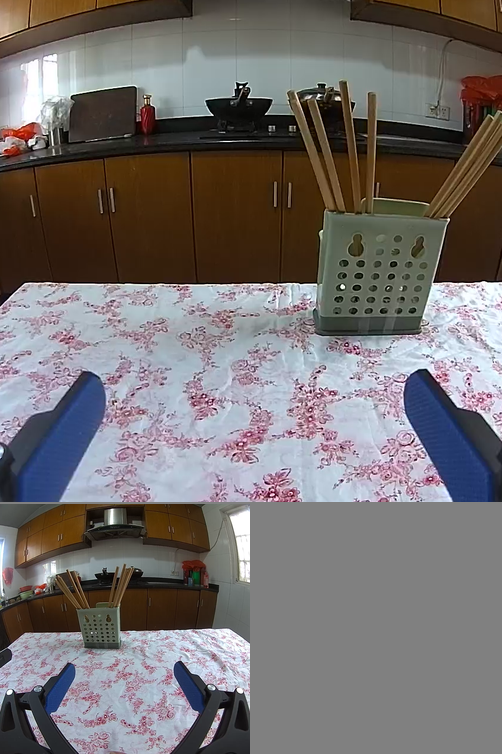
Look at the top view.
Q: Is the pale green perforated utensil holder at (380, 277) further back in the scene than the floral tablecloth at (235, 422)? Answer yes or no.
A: yes
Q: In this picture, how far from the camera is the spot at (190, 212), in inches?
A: about 56.0 in
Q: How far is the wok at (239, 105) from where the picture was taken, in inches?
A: about 55.1 in
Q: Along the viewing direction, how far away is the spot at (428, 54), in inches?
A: about 64.1 in
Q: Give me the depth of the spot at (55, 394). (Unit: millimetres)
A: about 269 mm
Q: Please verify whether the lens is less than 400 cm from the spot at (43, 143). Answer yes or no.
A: yes
